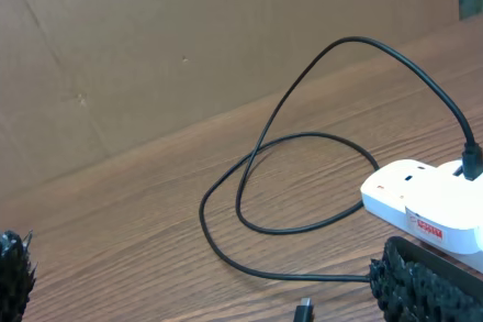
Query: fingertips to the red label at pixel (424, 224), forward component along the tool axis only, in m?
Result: 0.130 meters
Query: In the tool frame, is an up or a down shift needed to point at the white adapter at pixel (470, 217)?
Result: down
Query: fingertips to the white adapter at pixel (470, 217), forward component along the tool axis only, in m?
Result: 0.116 meters
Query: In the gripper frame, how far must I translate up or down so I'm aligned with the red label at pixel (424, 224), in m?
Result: 0.101 meters down
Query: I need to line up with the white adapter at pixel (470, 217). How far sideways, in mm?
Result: 171 millimeters right
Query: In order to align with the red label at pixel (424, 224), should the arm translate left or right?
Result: right
